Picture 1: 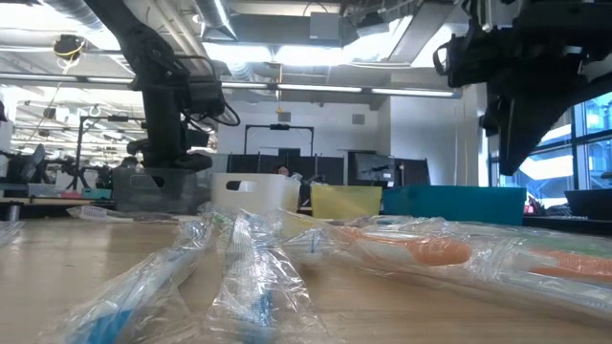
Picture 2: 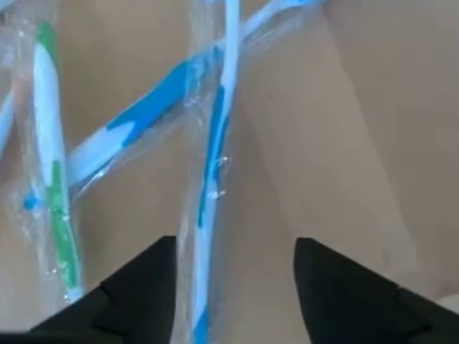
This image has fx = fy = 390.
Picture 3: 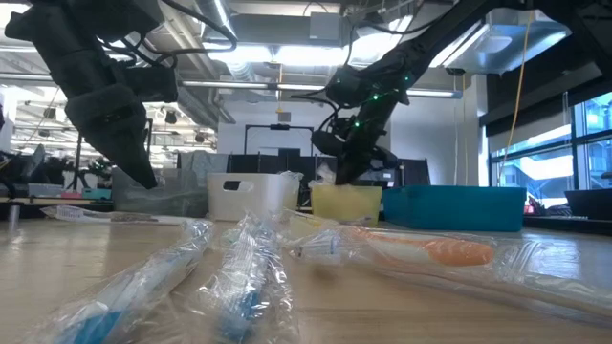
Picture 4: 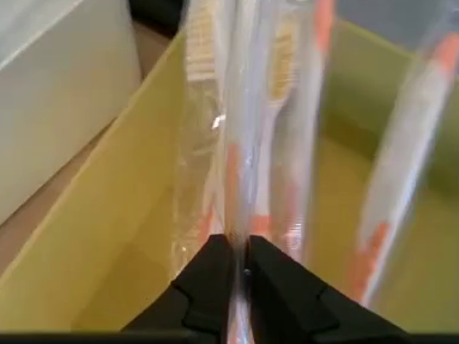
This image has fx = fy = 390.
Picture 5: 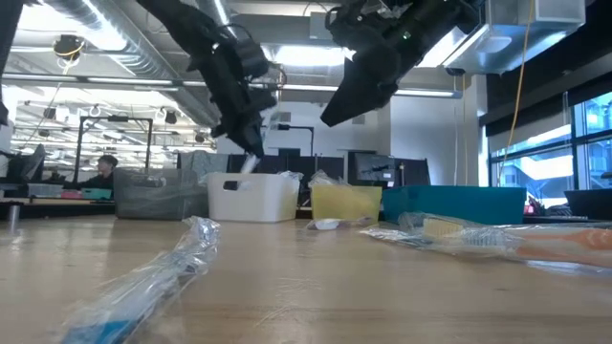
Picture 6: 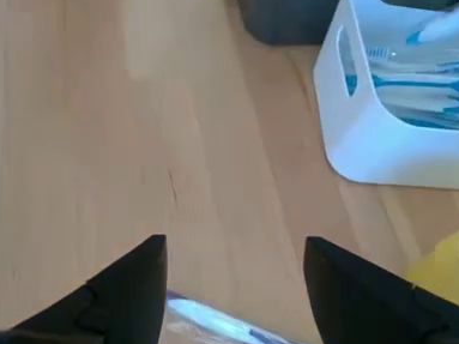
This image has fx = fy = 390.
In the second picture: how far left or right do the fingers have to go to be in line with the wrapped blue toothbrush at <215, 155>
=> 0.6 cm to the left
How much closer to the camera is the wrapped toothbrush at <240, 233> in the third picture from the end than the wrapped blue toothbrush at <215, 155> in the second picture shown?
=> 5.5 cm
